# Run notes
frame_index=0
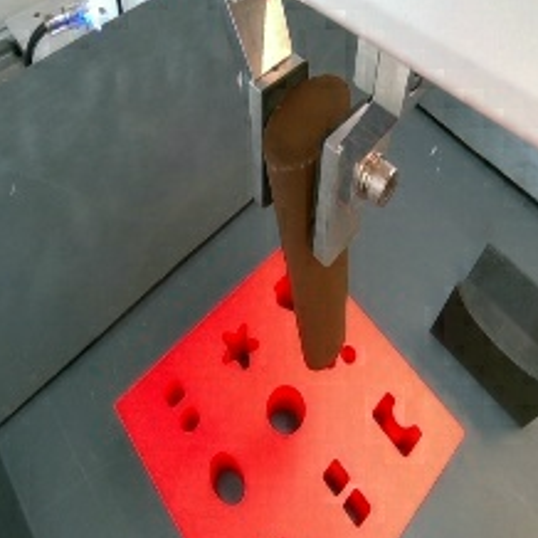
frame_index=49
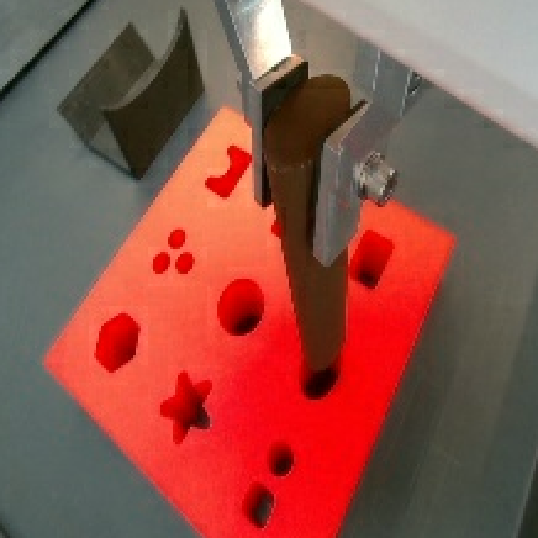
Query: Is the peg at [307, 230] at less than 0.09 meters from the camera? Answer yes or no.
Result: no
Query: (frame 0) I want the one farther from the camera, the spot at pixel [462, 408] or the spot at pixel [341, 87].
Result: the spot at pixel [462, 408]
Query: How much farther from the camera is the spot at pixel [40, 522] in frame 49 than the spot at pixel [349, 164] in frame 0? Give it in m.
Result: 0.184 meters
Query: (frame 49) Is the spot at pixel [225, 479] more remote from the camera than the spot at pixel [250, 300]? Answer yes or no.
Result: no
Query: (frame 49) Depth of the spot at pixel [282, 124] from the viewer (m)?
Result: 0.129 meters
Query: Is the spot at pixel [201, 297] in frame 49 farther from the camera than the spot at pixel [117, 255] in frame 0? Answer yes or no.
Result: no
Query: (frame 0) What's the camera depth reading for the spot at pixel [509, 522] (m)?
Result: 0.353 meters
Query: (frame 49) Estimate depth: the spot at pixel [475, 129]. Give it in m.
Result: 0.388 meters
